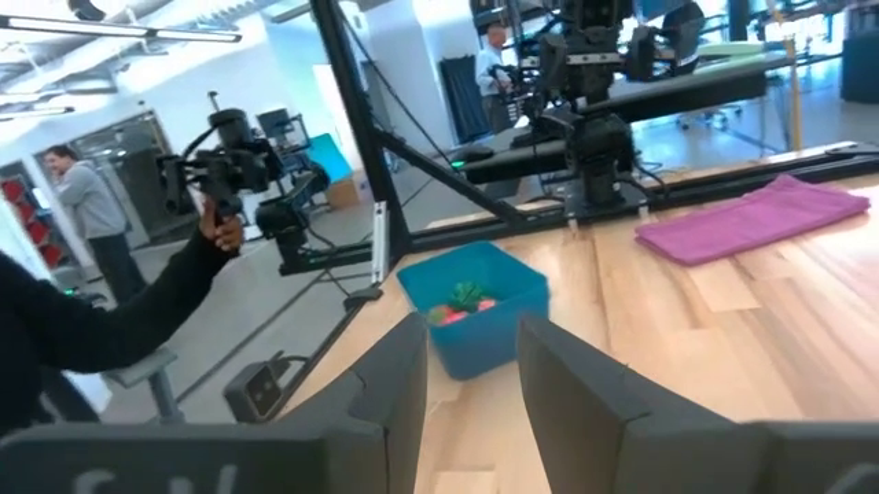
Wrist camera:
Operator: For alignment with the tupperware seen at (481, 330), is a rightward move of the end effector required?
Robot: yes
